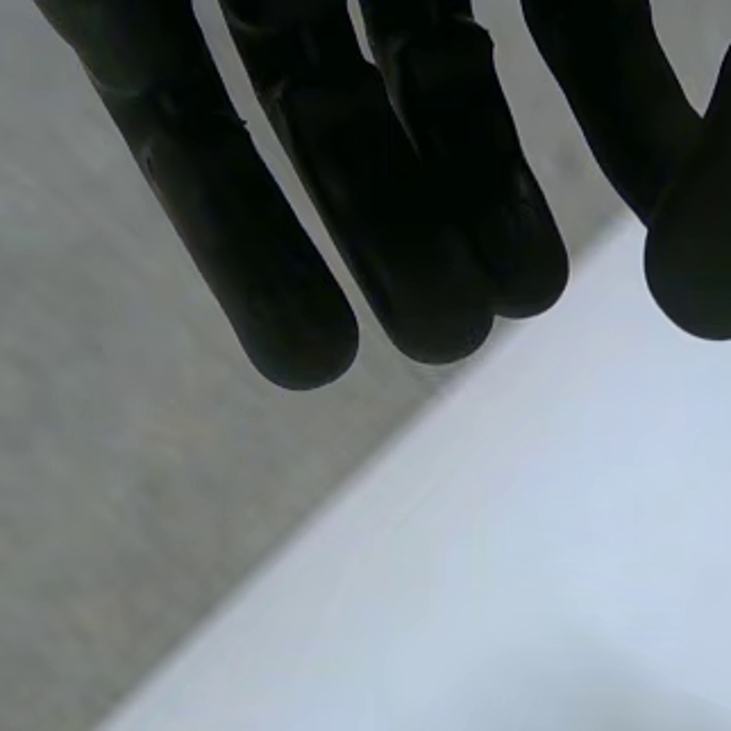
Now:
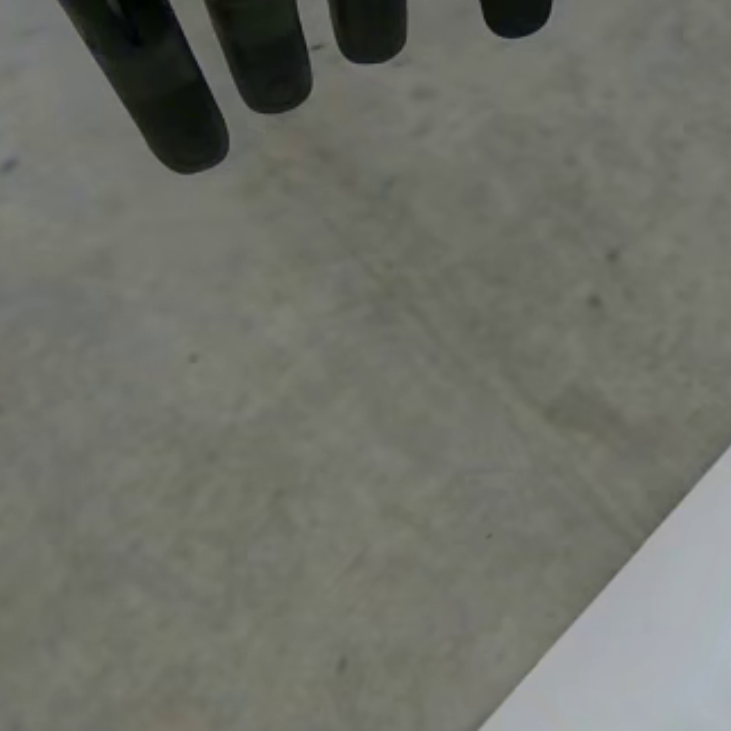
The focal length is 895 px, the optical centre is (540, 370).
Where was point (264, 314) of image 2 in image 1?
[80, 133]
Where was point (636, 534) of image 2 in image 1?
[437, 385]
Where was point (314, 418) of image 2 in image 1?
[131, 248]
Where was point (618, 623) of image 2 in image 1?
[420, 463]
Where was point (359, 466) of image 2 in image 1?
[176, 300]
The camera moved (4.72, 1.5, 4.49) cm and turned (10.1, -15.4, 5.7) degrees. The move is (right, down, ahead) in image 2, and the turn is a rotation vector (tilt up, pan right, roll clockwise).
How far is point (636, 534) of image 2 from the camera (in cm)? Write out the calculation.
In image 1: (437, 385)
Lens distortion: small
With the camera's turn undone = (437, 385) rotated by (-10.1, 15.4, -5.7) degrees = (690, 544)
Disparity in x = 690 - 636 = 54 px
Pixels from centre = 690 - 540 = 150 px
Depth = (focal length * move right - pixels from centre * move ahead) / disparity = (895 * 4.72 - 150 * 4.49) / 54 = (4224.4 - 673.5) / 54 = 3550.9 / 54 = 65.8 cm
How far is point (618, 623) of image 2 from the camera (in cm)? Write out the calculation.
In image 1: (420, 463)
Lens distortion: small
With the camera's turn undone = (420, 463) rotated by (-10.1, 15.4, -5.7) degrees = (681, 628)
Disparity in x = 681 - 618 = 63 px
Pixels from centre = 681 - 540 = 141 px
Depth = (focal length * move right - pixels from centre * move ahead) / disparity = (895 * 4.72 - 141 * 4.49) / 63 = (4224.4 - 633.09) / 63 = 3591.31 / 63 = 57.0 cm
